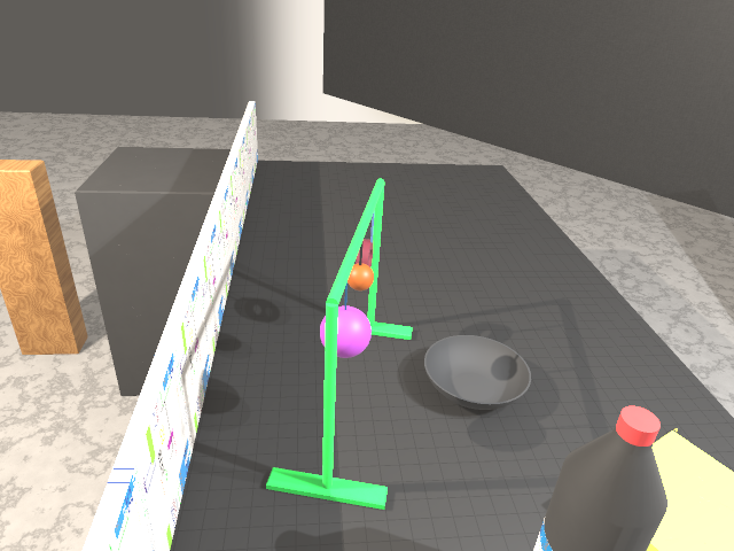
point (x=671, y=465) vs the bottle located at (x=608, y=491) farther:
Point (x=671, y=465).
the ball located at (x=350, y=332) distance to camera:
677 mm.
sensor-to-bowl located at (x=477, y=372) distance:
964 mm.
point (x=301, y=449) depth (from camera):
799 mm.
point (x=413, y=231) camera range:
1454 mm.
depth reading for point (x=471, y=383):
937 mm.
